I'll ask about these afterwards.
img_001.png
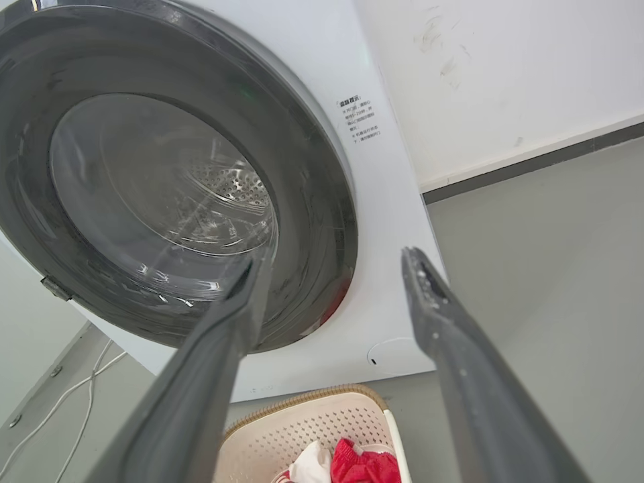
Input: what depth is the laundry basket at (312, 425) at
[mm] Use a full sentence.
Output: In this image, the depth of the laundry basket at (312, 425) is roughly 555 mm.
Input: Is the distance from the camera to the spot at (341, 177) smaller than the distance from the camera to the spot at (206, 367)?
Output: No
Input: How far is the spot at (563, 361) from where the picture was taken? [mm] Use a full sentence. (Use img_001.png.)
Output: The spot at (563, 361) is at a depth of 532 mm.
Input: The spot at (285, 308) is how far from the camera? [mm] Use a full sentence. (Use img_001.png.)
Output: As far as I can tell, the spot at (285, 308) is 468 mm from the camera.
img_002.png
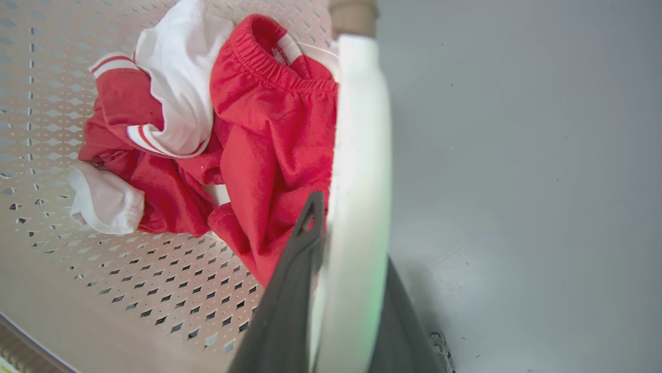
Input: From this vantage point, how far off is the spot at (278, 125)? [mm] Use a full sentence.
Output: From where the picture was taken, the spot at (278, 125) is about 176 mm away.
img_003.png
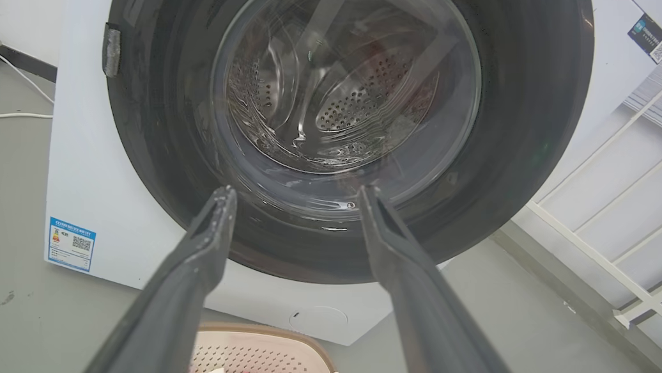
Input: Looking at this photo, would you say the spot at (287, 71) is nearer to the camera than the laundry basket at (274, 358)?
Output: Yes
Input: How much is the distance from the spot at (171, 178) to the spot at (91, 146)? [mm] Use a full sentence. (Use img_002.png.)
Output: Between the spot at (171, 178) and the spot at (91, 146), the distance is 69 mm.
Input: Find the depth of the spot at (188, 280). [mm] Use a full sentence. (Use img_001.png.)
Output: From where the picture was taken, the spot at (188, 280) is about 532 mm away.
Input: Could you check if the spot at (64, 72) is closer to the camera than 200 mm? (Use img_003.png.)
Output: No
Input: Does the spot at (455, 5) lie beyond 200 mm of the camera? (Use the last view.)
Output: Yes
